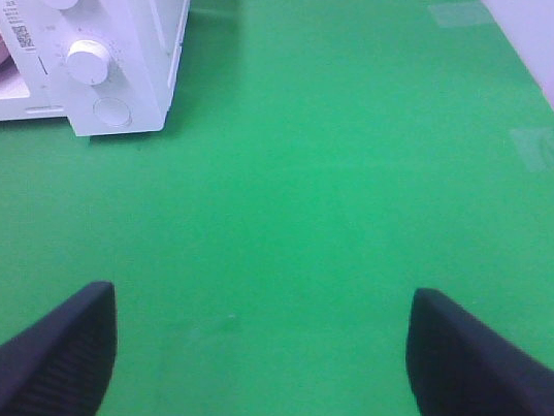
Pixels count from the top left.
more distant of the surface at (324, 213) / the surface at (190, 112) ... the surface at (190, 112)
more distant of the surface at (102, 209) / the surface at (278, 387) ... the surface at (102, 209)
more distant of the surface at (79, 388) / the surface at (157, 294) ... the surface at (157, 294)
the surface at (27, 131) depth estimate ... 560 mm
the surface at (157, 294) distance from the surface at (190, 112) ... 228 mm
